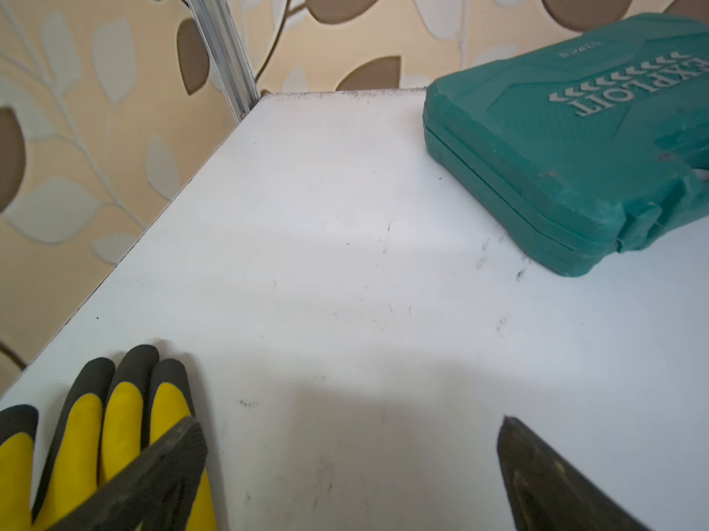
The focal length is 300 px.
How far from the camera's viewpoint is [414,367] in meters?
0.17

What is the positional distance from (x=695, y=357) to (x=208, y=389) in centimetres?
25.7

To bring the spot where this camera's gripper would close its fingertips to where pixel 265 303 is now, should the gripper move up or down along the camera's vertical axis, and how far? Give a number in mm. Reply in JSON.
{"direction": "up", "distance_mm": 26}

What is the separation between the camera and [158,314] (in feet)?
0.69

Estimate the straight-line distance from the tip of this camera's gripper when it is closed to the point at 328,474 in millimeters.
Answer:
61

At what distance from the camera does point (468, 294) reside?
0.19 m

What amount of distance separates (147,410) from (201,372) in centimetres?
3.1

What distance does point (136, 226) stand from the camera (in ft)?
1.06

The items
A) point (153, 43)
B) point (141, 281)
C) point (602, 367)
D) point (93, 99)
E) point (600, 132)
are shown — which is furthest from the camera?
point (153, 43)

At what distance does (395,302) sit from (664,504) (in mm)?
138

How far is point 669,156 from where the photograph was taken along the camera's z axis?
0.532 ft

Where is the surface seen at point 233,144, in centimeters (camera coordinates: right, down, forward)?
(-14.6, -13.7, 35.6)

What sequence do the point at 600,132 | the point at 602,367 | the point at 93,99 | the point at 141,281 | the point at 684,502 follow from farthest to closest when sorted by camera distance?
the point at 93,99 > the point at 141,281 > the point at 600,132 > the point at 602,367 > the point at 684,502

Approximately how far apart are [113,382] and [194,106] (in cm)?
34.9

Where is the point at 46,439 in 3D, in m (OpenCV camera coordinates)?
(-0.175, 0.092, 0.165)

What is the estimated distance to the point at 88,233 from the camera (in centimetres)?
28.2

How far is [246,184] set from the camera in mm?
298

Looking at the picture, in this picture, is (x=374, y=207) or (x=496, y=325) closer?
(x=496, y=325)

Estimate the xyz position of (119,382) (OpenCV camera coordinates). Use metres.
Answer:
(-0.125, 0.059, 0.156)

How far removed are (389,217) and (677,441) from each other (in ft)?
0.63

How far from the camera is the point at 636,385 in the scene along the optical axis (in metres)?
0.15

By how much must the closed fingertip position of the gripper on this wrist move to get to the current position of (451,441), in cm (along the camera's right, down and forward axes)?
(4.7, 2.8, 4.6)

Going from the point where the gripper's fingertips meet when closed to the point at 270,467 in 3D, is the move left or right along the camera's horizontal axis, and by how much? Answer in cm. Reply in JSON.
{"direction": "left", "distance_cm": 4.0}

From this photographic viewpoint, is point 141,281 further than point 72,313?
No

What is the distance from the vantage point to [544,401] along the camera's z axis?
0.15 m

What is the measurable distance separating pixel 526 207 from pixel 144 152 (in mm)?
379

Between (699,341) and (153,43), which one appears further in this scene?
(153,43)
